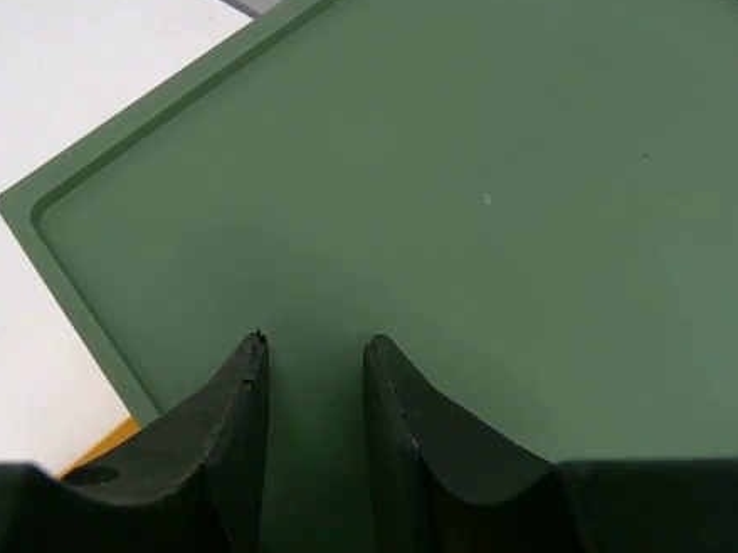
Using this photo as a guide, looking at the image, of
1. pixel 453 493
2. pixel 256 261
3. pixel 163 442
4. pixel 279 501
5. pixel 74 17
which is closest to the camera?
pixel 453 493

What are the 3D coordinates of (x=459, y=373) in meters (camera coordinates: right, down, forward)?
(0.021, 0.022, 0.154)

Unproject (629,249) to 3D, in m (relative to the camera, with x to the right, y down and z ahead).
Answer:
(0.063, -0.007, 0.164)

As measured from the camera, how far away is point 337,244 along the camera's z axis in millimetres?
166

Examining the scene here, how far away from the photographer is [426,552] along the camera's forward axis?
0.070 meters

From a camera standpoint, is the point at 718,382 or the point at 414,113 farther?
the point at 414,113

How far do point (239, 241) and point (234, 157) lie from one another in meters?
0.025

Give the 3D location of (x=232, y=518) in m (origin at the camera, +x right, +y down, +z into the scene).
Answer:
(-0.017, 0.030, 0.083)

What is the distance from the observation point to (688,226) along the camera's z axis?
0.165m

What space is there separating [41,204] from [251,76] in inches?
2.67

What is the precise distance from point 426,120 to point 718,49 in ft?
0.272

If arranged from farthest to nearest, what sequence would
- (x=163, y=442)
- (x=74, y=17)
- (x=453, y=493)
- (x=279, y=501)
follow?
(x=74, y=17)
(x=279, y=501)
(x=163, y=442)
(x=453, y=493)

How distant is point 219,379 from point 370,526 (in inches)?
2.02

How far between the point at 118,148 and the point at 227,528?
0.421ft

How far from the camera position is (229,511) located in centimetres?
8.1

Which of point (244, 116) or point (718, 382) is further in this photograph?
point (244, 116)

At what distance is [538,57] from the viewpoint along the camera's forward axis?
0.184 meters

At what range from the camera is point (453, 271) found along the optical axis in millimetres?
163

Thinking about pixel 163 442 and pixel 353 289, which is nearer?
pixel 163 442

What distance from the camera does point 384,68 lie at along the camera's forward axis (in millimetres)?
185

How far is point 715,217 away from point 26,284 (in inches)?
15.43

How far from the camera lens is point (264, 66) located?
18.7 centimetres

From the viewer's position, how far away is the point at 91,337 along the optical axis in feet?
0.516
